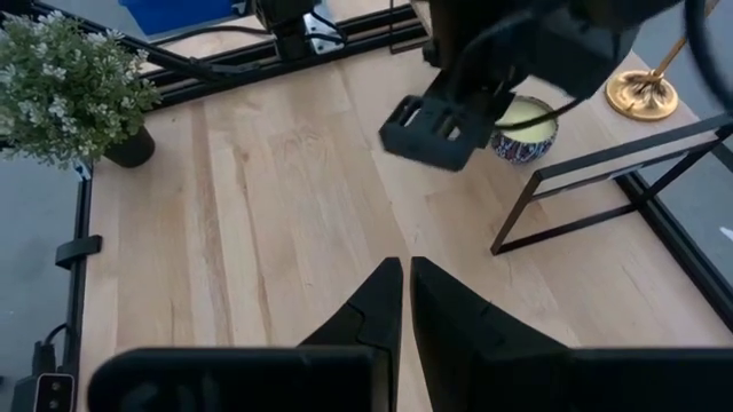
Q: If you measured from the camera, how much farther would pixel (659,167) be than pixel (475,299)? Use centimeters. Format: JSON
A: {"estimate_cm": 39.9}
Q: Guess how far pixel (364,167) is from the lens. Use centimeters. Format: JSON
A: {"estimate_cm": 54.5}
Q: How far back from the lens is pixel (426,195)? Use centimeters. Format: JSON
A: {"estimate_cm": 51.5}
Q: depth from camera for pixel (309,300)
Use centimeters. Format: JSON
A: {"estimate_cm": 45.6}
Q: closest to cam between pixel (42,287) and pixel (406,377)? Format: JSON
A: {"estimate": "pixel (406,377)"}
Q: Between pixel (406,377) and pixel (659,167), what's the distance? Use centimeters. Format: JSON
A: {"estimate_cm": 41.7}
Q: Between pixel (309,300) and pixel (364,167), how far is it? Use centimeters. Format: JSON
A: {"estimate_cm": 20.6}
